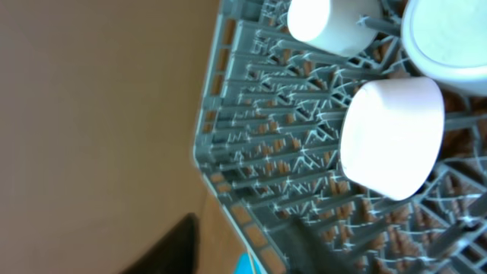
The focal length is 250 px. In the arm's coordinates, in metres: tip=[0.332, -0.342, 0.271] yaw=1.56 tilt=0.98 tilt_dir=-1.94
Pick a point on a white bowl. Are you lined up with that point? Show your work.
White bowl: at (444, 33)
Spot straight below the gripper: (423, 162)
Gap right in the image ≈ 0.005 m
Gap up in the image ≈ 0.099 m
Image right, in the arm's axes = (cos(yaw), sin(yaw)) = (cos(1.56), sin(1.56)) = (0.011, 1.000)
Image up, in the arm's axes = (-sin(yaw), cos(yaw)) = (-1.000, 0.011)
Move = gap right × image right + gap up × image up = 0.005 × (0.011, 1.000) + 0.099 × (-1.000, 0.011) = (-0.099, 0.006) m
New position = tip + move = (0.332, -0.342) + (-0.099, 0.006) = (0.233, -0.336) m
Length of the move = √((-0.099)² + 0.006²) = 0.099 m
Lined up (within 0.02 m)? 0.099 ≥ 0.02, so no
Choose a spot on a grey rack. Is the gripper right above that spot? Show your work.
Grey rack: at (286, 191)
Spot straight below the gripper: (423, 162)
Gap right in the image ≈ -0.238 m
Gap up in the image ≈ -0.115 m
Image right, in the arm's axes = (cos(yaw), sin(yaw)) = (cos(1.56), sin(1.56)) = (0.011, 1.000)
Image up, in the arm's axes = (-sin(yaw), cos(yaw)) = (-1.000, 0.011)
Move = gap right × image right + gap up × image up = -0.238 × (0.011, 1.000) + (-0.115) × (-1.000, 0.011) = (0.112, -0.239) m
New position = tip + move = (0.332, -0.342) + (0.112, -0.239) = (0.444, -0.581) m
Length of the move = √(0.112² + (-0.239)²) = 0.264 m
Lined up (within 0.02 m)? 0.264 ≥ 0.02, so no
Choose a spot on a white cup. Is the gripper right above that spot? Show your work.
White cup: at (394, 118)
Spot straight below the gripper: (423, 162)
Gap right in the image ≈ -0.024 m
Gap up in the image ≈ 0.035 m
Image right, in the arm's axes = (cos(yaw), sin(yaw)) = (cos(1.56), sin(1.56)) = (0.011, 1.000)
Image up, in the arm's axes = (-sin(yaw), cos(yaw)) = (-1.000, 0.011)
Move = gap right × image right + gap up × image up = -0.024 × (0.011, 1.000) + 0.035 × (-1.000, 0.011) = (-0.035, -0.024) m
New position = tip + move = (0.332, -0.342) + (-0.035, -0.024) = (0.297, -0.366) m
Length of the move = √((-0.035)² + (-0.024)²) = 0.042 m
Lined up (within 0.02 m)? 0.042 ≥ 0.02, so no
